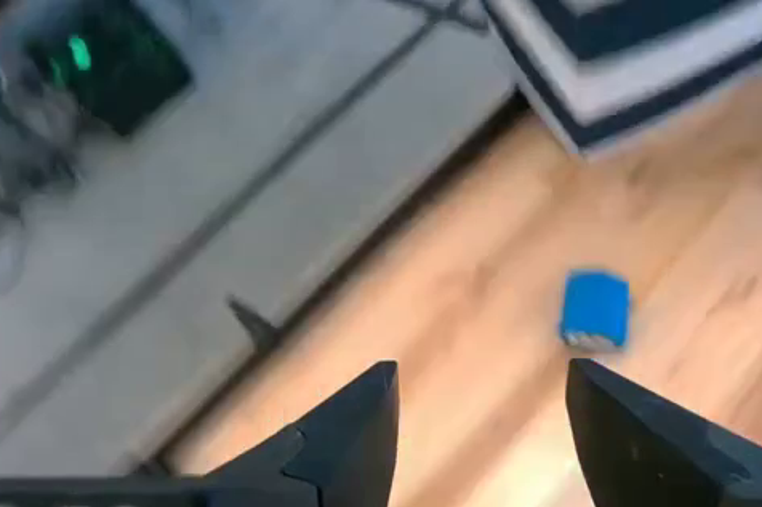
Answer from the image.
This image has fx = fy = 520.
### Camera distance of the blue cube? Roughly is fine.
about 391 mm

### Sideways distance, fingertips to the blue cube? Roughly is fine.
106 mm right

